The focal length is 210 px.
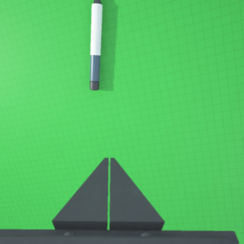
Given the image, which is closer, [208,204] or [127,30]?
[127,30]

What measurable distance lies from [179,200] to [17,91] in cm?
24.0

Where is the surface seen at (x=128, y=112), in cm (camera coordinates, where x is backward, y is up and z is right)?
(-24.2, 1.1, 0.7)

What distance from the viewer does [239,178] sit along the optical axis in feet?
0.79

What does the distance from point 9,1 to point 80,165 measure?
208mm

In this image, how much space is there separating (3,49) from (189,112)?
228 millimetres

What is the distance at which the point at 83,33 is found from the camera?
8.98 inches

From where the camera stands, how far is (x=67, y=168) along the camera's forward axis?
0.27m

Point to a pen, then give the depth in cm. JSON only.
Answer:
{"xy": [95, 44], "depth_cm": 21.9}

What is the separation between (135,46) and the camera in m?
0.22

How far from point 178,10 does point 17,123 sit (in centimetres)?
22.9

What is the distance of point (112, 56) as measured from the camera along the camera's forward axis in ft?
0.75

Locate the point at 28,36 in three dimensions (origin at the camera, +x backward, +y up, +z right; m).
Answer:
(-0.238, 0.098, -0.107)

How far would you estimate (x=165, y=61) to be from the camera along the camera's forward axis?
222 mm

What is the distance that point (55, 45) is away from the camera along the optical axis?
236 mm

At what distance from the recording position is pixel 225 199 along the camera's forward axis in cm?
25.0
